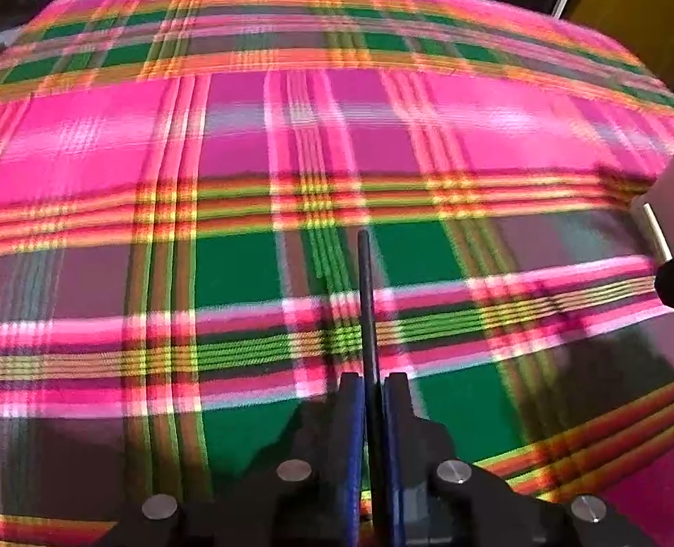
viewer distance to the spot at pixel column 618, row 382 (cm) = 16.5
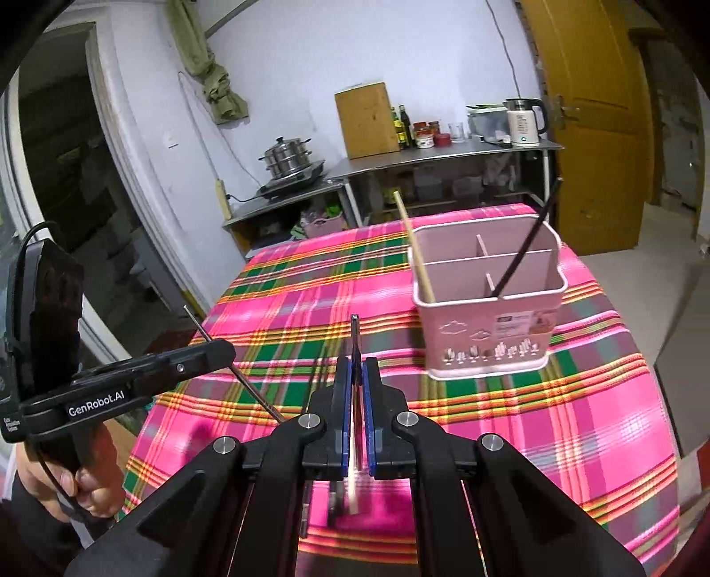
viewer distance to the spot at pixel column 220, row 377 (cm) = 39.6
